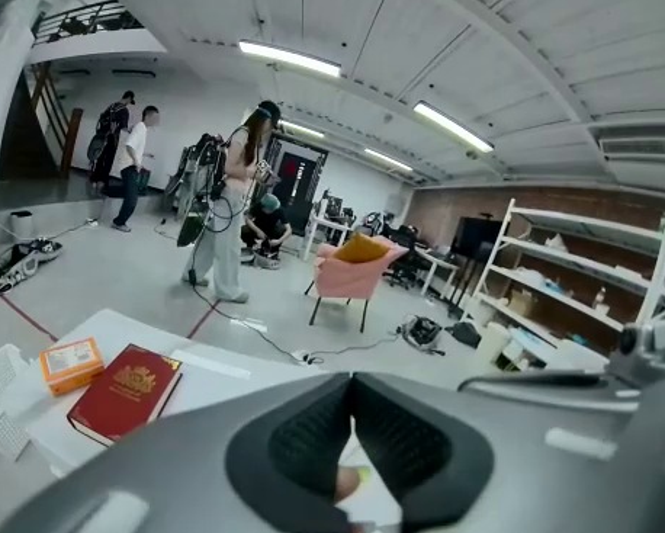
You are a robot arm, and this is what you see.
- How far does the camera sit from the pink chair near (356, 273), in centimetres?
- Approximately 176.0 centimetres
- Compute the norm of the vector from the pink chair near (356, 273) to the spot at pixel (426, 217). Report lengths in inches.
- Approximately 179.0 inches
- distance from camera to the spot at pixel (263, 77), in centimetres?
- Approximately 306.9 centimetres
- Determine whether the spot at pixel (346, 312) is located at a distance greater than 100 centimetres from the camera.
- Yes
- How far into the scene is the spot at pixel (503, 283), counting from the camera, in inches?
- Approximately 108.6 inches
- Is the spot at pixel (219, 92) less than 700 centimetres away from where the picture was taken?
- Yes
